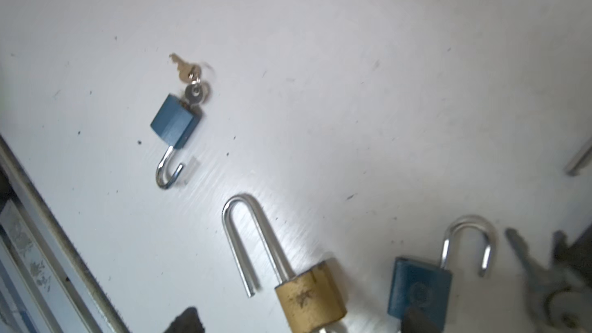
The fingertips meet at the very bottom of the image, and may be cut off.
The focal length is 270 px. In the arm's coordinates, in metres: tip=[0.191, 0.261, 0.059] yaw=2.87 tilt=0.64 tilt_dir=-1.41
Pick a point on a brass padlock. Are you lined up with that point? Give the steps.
Brass padlock: pixel (310, 298)
Where the gripper would land if it went straight down: (325, 285)
Offset right in the picture ≈ -0.008 m
Offset up in the picture ≈ -0.006 m
Picture right, in the arm's axes = (cos(yaw), sin(yaw)) = (cos(2.87), sin(2.87)) = (-0.963, 0.268)
Picture up, in the arm's axes = (-sin(yaw), cos(yaw)) = (-0.268, -0.963)
Move = offset right × picture right + offset up × picture up = -0.008 × (-0.963, 0.268) + (-0.006) × (-0.268, -0.963) = (0.009, 0.004) m
Goal = tip + move = (0.191, 0.261) + (0.009, 0.004) = (0.200, 0.265) m
Distance to move = √(0.009² + 0.004²) = 0.010 m
Lined up (within 0.02 m)? 0.010 < 0.02, so yes
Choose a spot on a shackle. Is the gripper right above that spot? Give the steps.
Shackle: pixel (471, 221)
Where the gripper would land if it went straight down: (325, 285)
Offset right in the picture ≈ 0.066 m
Offset up in the picture ≈ 0.030 m
Picture right, in the arm's axes = (cos(yaw), sin(yaw)) = (cos(2.87), sin(2.87)) = (-0.963, 0.268)
Picture up, in the arm's axes = (-sin(yaw), cos(yaw)) = (-0.268, -0.963)
Move = offset right × picture right + offset up × picture up = 0.066 × (-0.963, 0.268) + 0.030 × (-0.268, -0.963) = (-0.072, -0.011) m
Goal = tip + move = (0.191, 0.261) + (-0.072, -0.011) = (0.119, 0.250) m
Distance to move = √((-0.072)² + (-0.011)²) = 0.073 m
Lined up (within 0.02 m)? 0.073 ≥ 0.02, so no
